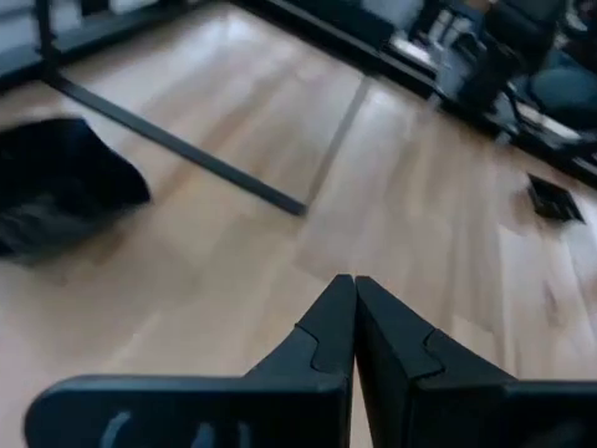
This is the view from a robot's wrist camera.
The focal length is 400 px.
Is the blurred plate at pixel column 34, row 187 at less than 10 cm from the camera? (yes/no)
no
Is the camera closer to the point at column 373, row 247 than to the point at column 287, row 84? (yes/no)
yes
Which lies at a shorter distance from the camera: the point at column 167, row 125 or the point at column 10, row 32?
the point at column 167, row 125
